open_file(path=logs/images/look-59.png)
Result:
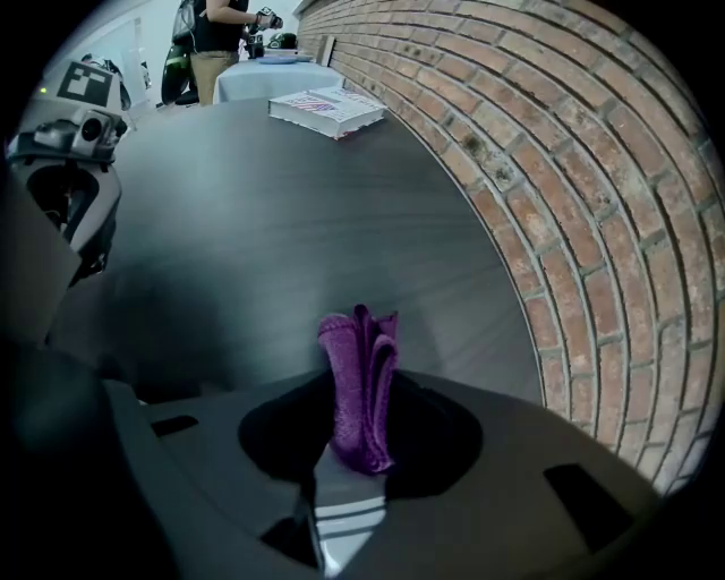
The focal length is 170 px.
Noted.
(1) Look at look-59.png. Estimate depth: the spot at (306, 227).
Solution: It's 17.7 centimetres away.
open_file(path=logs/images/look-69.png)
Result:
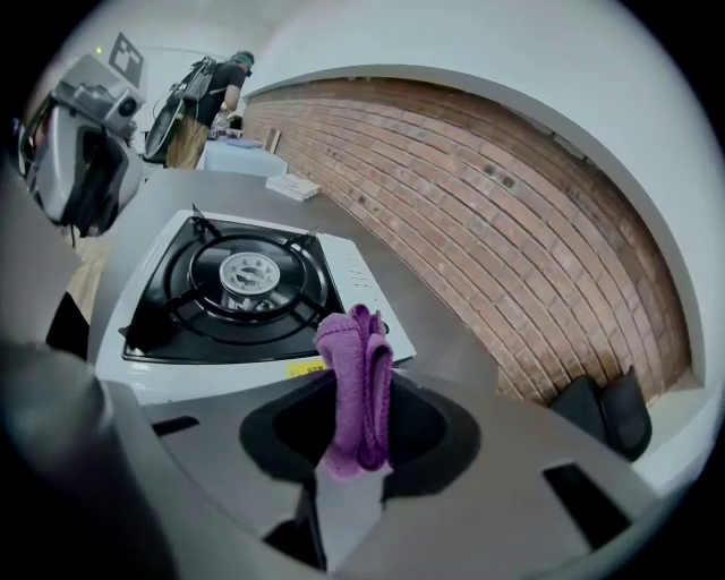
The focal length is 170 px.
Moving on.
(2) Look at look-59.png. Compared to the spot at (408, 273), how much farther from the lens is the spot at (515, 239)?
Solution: 5.1 centimetres more distance.
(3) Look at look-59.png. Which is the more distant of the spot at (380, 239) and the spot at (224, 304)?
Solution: Looks like the spot at (380, 239).
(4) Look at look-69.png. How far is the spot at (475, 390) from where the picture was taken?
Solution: 33.5 centimetres from the camera.
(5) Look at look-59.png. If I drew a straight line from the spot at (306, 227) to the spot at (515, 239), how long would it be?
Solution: Roughly 35.7 centimetres.
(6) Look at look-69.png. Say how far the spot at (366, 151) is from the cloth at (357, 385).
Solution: roughly 91.1 centimetres
